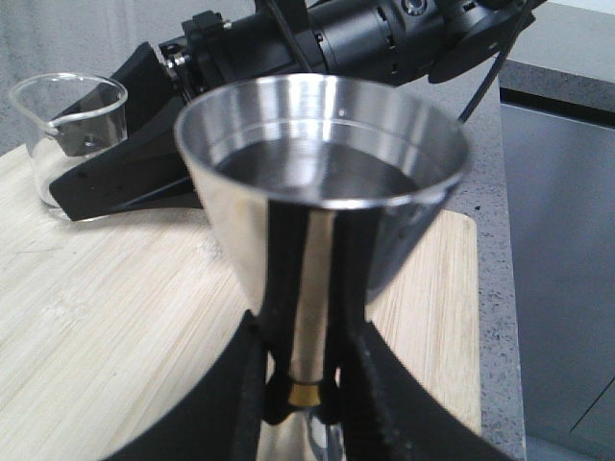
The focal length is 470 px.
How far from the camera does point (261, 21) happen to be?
9.20 inches

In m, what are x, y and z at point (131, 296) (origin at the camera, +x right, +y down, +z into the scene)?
(-0.077, 0.037, 0.207)

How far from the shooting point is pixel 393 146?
0.106 meters

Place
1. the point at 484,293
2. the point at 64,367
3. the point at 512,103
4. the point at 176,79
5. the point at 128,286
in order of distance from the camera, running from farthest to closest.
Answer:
the point at 512,103
the point at 484,293
the point at 176,79
the point at 128,286
the point at 64,367

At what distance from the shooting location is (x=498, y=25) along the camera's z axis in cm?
24.9

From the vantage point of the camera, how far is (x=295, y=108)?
0.106 meters

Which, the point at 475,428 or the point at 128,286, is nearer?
the point at 475,428

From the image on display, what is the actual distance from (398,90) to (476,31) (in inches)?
6.79

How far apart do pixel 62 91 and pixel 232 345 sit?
0.198 m

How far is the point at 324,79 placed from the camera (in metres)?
0.105

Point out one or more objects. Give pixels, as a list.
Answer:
- beaker (71, 133)

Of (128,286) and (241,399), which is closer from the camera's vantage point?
(241,399)

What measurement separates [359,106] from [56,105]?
7.36 inches

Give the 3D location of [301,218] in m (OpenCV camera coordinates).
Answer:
(-0.001, 0.001, 0.065)

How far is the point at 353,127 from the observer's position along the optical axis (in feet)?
0.355

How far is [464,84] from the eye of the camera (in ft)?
1.807

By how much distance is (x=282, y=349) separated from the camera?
8.9 centimetres

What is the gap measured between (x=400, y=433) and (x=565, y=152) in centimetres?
69.4
